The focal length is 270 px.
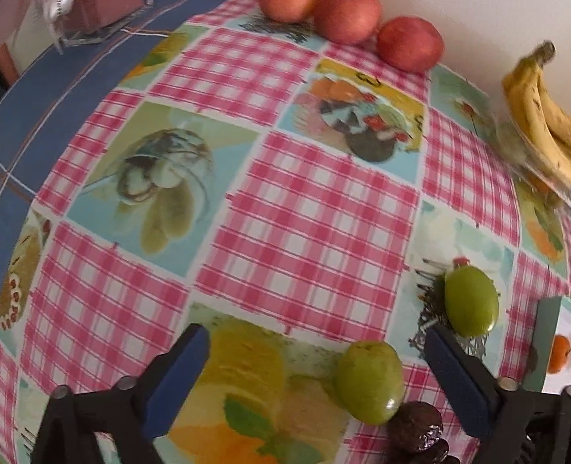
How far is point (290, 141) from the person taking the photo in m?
0.19

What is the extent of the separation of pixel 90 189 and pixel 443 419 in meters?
0.31

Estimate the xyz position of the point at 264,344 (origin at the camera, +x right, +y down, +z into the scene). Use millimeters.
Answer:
(-13, 64, 146)

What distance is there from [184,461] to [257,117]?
9.62 inches

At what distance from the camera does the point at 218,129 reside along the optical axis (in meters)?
0.19

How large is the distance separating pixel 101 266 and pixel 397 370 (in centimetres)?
18.8

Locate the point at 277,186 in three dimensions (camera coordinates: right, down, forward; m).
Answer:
(-0.006, -0.030, 0.179)

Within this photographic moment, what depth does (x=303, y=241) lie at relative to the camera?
0.17 m

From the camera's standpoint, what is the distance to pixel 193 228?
0.538ft

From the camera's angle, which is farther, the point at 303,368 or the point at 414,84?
the point at 414,84

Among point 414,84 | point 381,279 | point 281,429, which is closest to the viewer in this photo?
point 281,429

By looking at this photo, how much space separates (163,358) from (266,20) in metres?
0.34

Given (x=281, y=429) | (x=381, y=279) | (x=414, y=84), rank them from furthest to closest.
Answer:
1. (x=414, y=84)
2. (x=381, y=279)
3. (x=281, y=429)

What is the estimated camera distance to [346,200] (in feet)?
0.60

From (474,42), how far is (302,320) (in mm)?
401

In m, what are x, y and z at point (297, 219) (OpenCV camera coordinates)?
(0.008, -0.008, 0.173)

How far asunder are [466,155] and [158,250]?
0.28 m

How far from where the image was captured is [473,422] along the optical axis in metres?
0.05

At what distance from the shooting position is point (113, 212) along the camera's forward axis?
160mm

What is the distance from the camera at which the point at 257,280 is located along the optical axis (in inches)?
6.23

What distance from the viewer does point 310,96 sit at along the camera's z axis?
8.18 inches

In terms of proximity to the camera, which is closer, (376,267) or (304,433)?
(304,433)

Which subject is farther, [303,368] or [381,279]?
[381,279]
